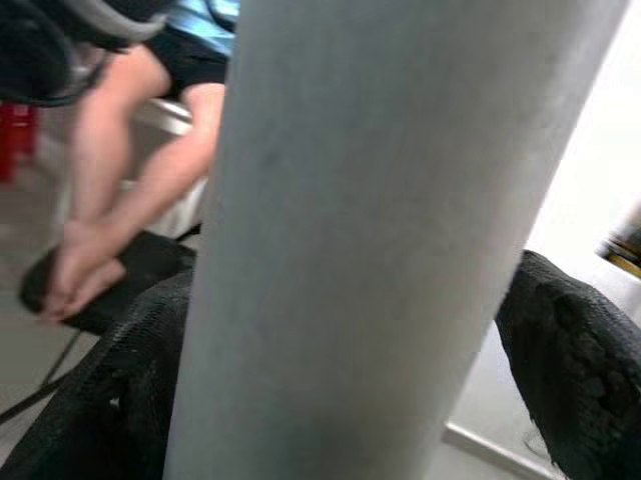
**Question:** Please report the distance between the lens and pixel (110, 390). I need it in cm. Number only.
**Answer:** 6.1

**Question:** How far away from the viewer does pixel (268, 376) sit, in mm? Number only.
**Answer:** 53

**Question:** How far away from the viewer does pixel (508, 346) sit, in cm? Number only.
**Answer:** 8.1

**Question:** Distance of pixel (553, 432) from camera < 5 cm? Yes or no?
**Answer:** no

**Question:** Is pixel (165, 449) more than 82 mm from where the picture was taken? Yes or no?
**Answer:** no

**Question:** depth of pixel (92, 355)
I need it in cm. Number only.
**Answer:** 6.5

